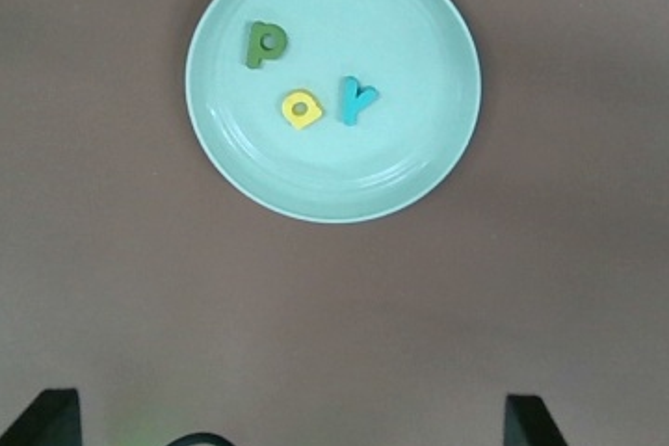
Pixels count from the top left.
<question>whats the distance gripper tips -> the round pale mint-green shallow plate at [333, 82]
A rough figure will do.</question>
<answer>Around 14 inches.</answer>
